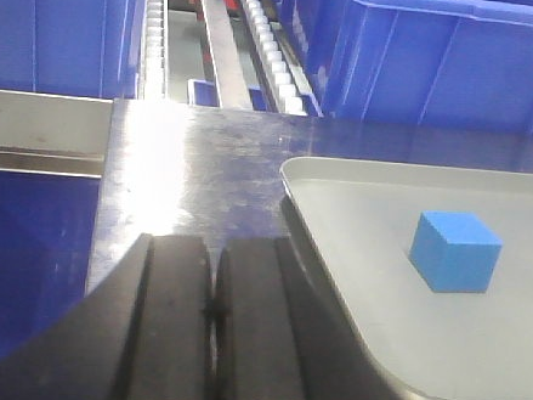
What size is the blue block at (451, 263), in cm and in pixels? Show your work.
Physical span ≈ 5.1 cm
Edge pixels: (444, 291), (465, 212)
Span in pixels = √((465 - 444)² + (291 - 212)²) = 82 px
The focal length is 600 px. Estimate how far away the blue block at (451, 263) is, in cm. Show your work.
Distance from the camera = focal length · physical span / span in pixels = 600 · 5.1 / 82 = 37.3 cm
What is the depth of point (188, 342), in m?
0.084
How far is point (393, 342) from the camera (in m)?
0.320
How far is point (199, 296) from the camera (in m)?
0.095
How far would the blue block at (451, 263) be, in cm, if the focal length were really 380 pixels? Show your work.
Distance from the camera = focal length · physical span / span in pixels = 380 · 5.1 / 82 = 23.6 cm
